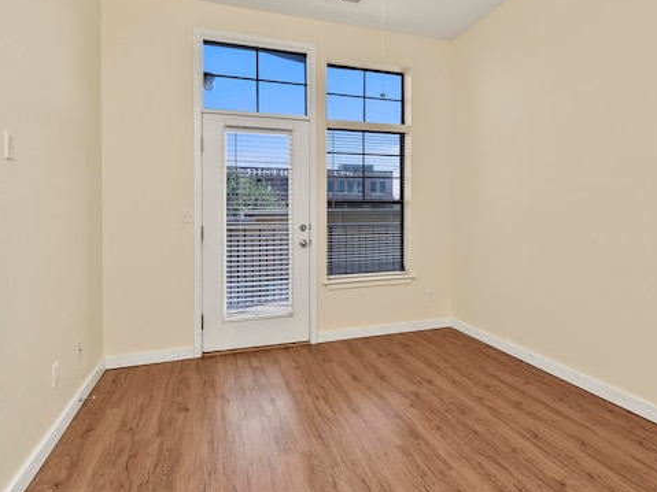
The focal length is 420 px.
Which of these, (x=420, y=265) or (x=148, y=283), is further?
(x=420, y=265)

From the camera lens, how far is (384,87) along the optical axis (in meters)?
4.29

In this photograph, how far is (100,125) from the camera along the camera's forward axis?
11.4 ft

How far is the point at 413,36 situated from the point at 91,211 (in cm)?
338

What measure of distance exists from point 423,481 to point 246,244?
8.18 ft

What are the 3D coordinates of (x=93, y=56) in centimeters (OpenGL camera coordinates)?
(-174, 143, -328)

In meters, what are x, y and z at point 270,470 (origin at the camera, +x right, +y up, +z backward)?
(-0.27, -1.09, -2.13)

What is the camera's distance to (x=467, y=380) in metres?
3.09

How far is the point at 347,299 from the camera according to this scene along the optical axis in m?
4.20

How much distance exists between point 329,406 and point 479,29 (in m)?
3.62

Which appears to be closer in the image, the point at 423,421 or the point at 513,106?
the point at 423,421

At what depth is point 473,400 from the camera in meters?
2.76

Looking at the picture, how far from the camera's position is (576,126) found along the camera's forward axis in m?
2.82

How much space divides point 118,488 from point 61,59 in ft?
7.66

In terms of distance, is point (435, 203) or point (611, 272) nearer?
point (611, 272)

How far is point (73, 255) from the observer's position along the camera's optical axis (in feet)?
9.25

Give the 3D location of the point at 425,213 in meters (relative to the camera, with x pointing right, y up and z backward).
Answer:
(1.05, 0.35, -4.38)

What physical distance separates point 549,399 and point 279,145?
2.99m

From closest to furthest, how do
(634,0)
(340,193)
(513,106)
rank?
(634,0) → (513,106) → (340,193)

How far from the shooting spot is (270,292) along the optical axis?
395cm

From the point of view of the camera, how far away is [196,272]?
3.77 metres

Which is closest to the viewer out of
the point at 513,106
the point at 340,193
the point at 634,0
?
the point at 634,0

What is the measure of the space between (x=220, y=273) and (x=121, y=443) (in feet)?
5.31
